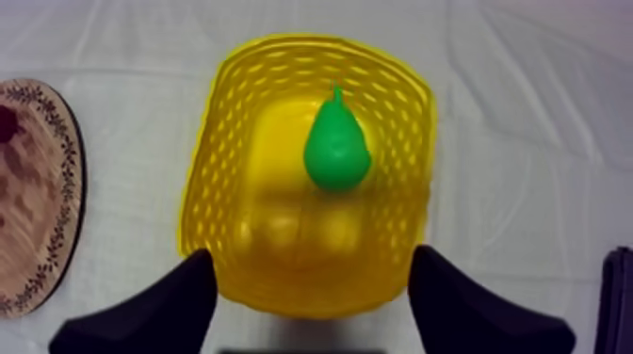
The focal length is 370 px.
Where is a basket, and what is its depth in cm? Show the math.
Location: (212, 198)
Endpoints: (194, 150), (427, 203)
Span in the image = √((427 − 194)² + (203 − 150)²) = 239 px
Real span ≈ 17.5 cm
Distance = focal length × real span ÷ span in the image = 370 × 17.5 ÷ 239 = 27.1 cm
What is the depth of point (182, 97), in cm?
35.9
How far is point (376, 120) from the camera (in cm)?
34.7
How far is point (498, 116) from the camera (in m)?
0.38
